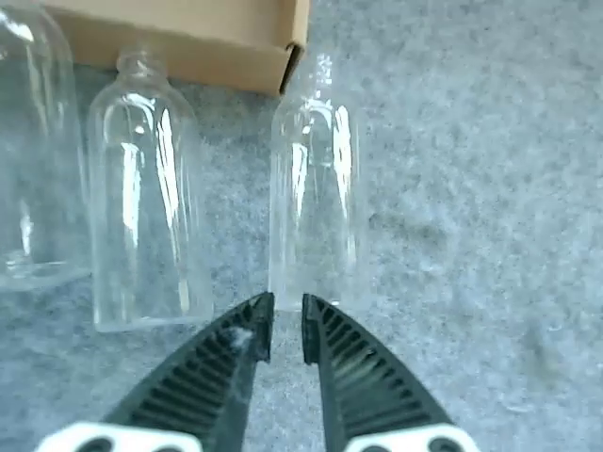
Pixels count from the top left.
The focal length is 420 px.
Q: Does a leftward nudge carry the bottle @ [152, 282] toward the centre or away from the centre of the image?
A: Away from the centre.
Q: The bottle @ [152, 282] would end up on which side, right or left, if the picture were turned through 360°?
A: Left.
